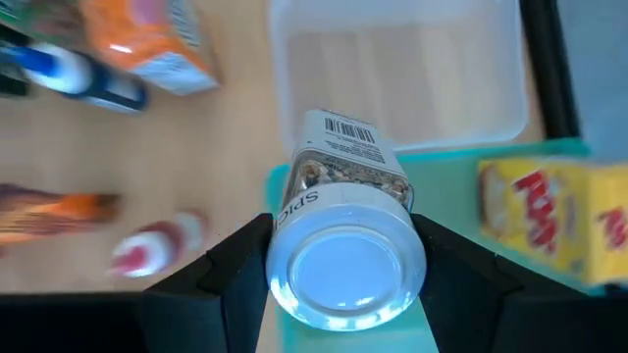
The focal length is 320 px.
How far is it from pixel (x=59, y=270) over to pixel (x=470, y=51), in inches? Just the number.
17.5
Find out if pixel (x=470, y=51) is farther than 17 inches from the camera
No.
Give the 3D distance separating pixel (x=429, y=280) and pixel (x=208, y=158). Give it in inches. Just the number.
10.1
